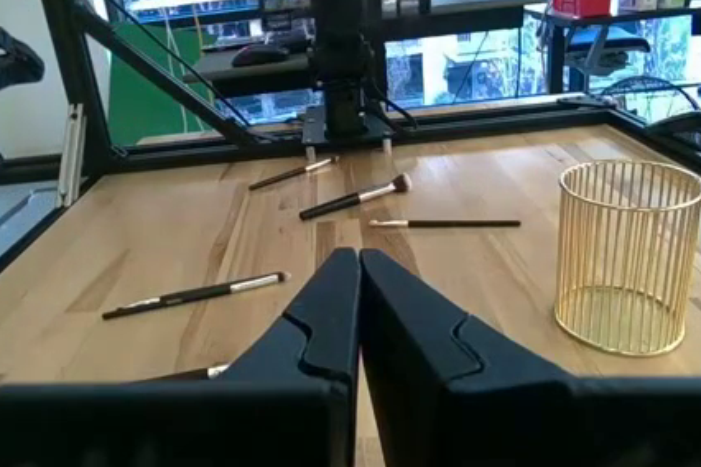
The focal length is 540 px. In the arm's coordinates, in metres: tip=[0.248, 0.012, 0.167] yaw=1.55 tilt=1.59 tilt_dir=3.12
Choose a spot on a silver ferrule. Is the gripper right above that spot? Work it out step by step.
Silver ferrule: at (269, 280)
Spot straight below the gripper: below the image
Error right in the image ≈ -0.072 m
Error up in the image ≈ 0.305 m
Image right, in the arm's axes = (cos(yaw), sin(yaw)) = (cos(1.55), sin(1.55)) = (0.021, 1.000)
Image up, in the arm's axes = (-sin(yaw), cos(yaw)) = (-1.000, 0.021)
Move = error right × image right + error up × image up = -0.072 × (0.021, 1.000) + 0.305 × (-1.000, 0.021) = (-0.307, -0.066) m
New position = tip + move = (0.248, 0.012) + (-0.307, -0.066) = (-0.059, -0.054) m
Length of the move = √((-0.307)² + (-0.066)²) = 0.314 m
Lined up (within 0.02 m)? 0.314 ≥ 0.02, so no
